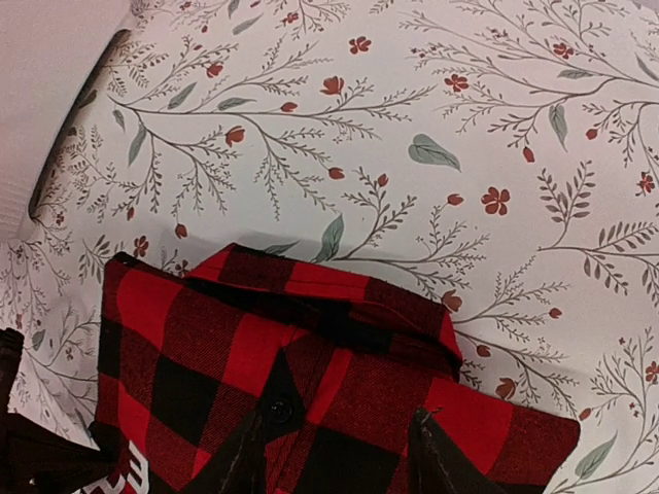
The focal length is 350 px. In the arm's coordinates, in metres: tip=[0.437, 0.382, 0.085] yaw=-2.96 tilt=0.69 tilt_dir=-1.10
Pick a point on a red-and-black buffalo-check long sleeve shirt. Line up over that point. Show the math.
Red-and-black buffalo-check long sleeve shirt: pixel (333, 352)
Going straight down, the gripper lands at: (363, 390)
Error right in the image ≈ -0.015 m
Error up in the image ≈ 0.017 m
Image right, in the arm's axes = (cos(yaw), sin(yaw)) = (cos(-2.96), sin(-2.96)) = (-0.984, -0.181)
Image up, in the arm's axes = (-sin(yaw), cos(yaw)) = (0.181, -0.984)
Move = error right × image right + error up × image up = -0.015 × (-0.984, -0.181) + 0.017 × (0.181, -0.984) = (0.018, -0.014) m
New position = tip + move = (0.437, 0.382) + (0.018, -0.014) = (0.455, 0.368) m
Distance to move = √(0.018² + (-0.014)²) = 0.023 m
Lined up before the move (within 0.02 m)? 0.023 ≥ 0.02, so no
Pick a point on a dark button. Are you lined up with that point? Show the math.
Dark button: pixel (280, 412)
Going straight down, the gripper lands at: (363, 390)
Error right in the image ≈ -0.037 m
Error up in the image ≈ -0.011 m
Image right, in the arm's axes = (cos(yaw), sin(yaw)) = (cos(-2.96), sin(-2.96)) = (-0.984, -0.181)
Image up, in the arm's axes = (-sin(yaw), cos(yaw)) = (0.181, -0.984)
Move = error right × image right + error up × image up = -0.037 × (-0.984, -0.181) + (-0.011) × (0.181, -0.984) = (0.034, 0.018) m
New position = tip + move = (0.437, 0.382) + (0.034, 0.018) = (0.471, 0.400) m
Distance to move = √(0.034² + 0.018²) = 0.038 m
Lined up (within 0.02 m)? 0.038 ≥ 0.02, so no
